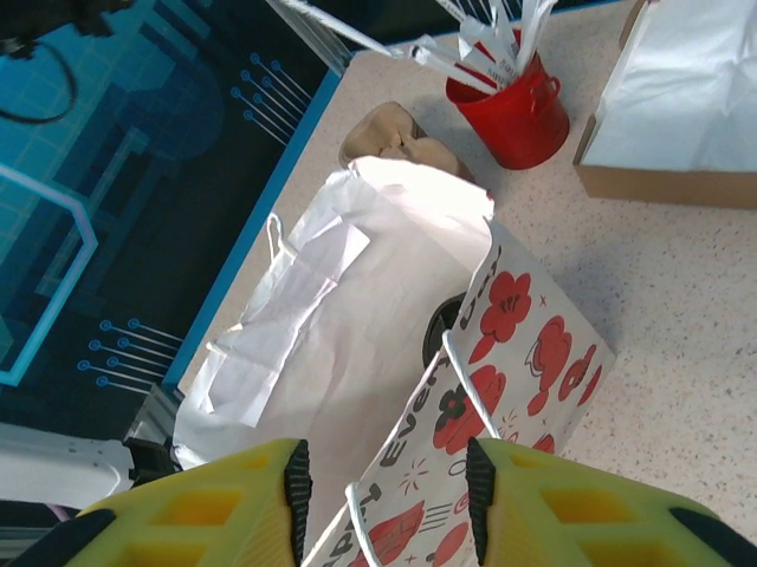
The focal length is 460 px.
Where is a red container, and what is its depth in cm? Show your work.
Position in the image: (522, 123)
Opposite edges: (473, 128), (560, 103)
Size in pixels = sqrt((560 - 473)^2 + (128 - 103)^2) = 91 px
Physical size ≈ 8.8 cm
Distance = focal length * physical size / size in pixels = 460 * 8.8 / 91 = 44.5 cm
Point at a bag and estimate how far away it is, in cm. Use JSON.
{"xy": [522, 363], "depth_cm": 27.0}
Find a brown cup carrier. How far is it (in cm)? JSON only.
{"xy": [387, 132], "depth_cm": 61.8}
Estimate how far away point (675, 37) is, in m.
0.426
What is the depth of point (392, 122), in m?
0.597
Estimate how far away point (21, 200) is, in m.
0.659
